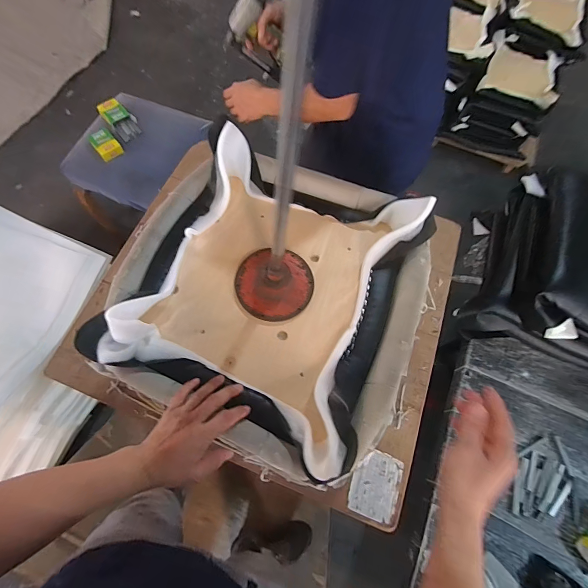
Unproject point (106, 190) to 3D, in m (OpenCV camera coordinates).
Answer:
(-0.668, -0.367, 1.153)

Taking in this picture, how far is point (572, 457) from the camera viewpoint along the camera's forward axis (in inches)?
35.53

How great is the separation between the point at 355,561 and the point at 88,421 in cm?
121.6

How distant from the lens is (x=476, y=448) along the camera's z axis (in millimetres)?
439

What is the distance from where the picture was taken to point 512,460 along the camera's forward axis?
436 mm

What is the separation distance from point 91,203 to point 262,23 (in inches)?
40.31

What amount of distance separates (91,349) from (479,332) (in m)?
0.939

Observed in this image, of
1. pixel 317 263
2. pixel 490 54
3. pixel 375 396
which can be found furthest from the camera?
pixel 490 54

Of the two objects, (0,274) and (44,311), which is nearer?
(44,311)

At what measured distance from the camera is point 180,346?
580mm

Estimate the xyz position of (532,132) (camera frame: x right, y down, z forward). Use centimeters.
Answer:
(130.3, -88.6, 195.6)

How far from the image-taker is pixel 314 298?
64.1 centimetres

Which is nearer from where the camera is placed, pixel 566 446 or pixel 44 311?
pixel 566 446

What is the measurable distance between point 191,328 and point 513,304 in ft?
2.456

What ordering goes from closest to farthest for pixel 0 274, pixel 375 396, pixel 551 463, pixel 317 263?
pixel 375 396 < pixel 317 263 < pixel 551 463 < pixel 0 274

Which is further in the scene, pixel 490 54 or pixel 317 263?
pixel 490 54

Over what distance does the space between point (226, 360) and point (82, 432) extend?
1.199m

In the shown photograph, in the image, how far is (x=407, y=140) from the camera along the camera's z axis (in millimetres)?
724

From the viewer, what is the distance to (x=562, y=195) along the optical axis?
2.845 feet

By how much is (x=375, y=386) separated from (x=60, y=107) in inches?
105.17

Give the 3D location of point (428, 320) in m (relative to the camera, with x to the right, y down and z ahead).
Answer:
(0.263, 0.052, 0.691)

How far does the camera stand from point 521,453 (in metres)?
0.905

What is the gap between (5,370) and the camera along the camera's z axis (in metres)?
0.934
